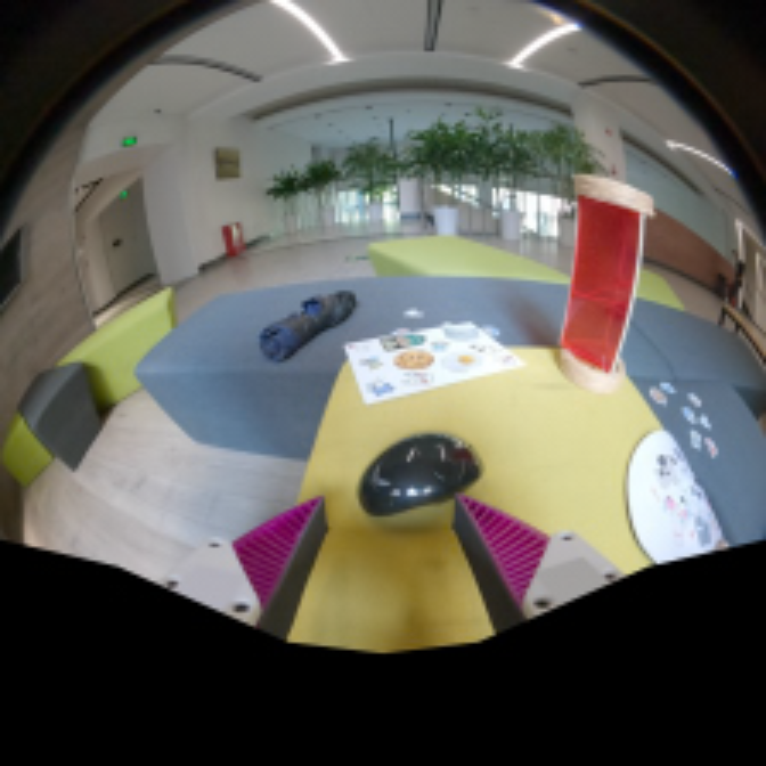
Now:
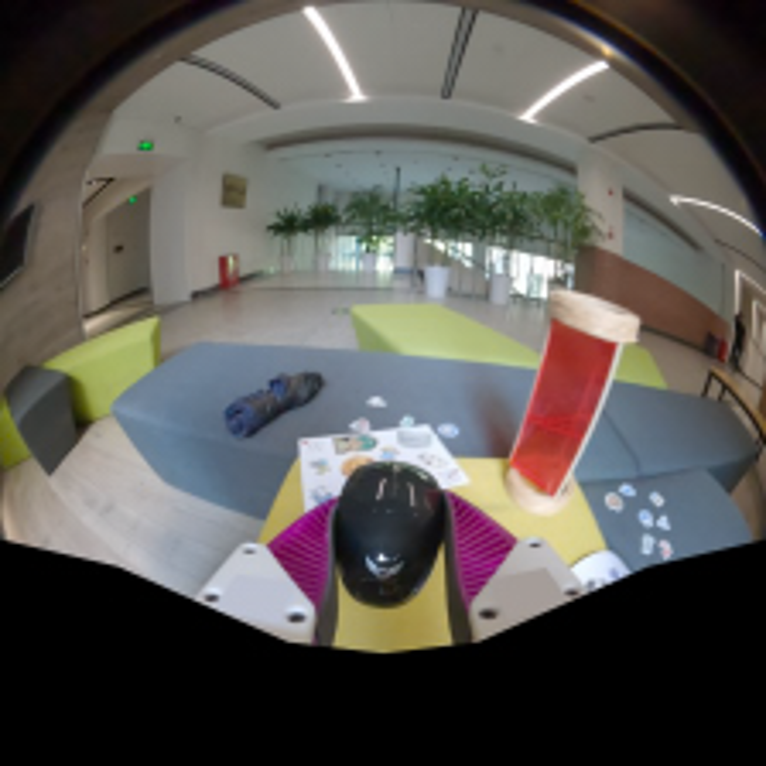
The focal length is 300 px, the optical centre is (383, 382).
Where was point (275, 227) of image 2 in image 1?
[274, 190]
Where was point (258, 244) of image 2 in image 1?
[259, 209]
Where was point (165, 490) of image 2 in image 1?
[198, 450]
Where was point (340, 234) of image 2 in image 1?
[341, 189]
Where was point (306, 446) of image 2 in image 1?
[352, 349]
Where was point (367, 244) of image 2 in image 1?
[370, 195]
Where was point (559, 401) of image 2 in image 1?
[600, 271]
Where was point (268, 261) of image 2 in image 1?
[272, 224]
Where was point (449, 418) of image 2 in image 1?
[488, 322]
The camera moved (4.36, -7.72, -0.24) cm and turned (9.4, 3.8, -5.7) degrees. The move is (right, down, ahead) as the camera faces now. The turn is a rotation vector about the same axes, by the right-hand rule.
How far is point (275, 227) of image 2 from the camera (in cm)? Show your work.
In image 1: (274, 190)
Lens distortion: too large to triangulate
Estimated depth ≈ 549.5 cm
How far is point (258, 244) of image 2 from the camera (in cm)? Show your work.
In image 1: (259, 209)
Lens distortion: too large to triangulate
Estimated depth ≈ 529.4 cm
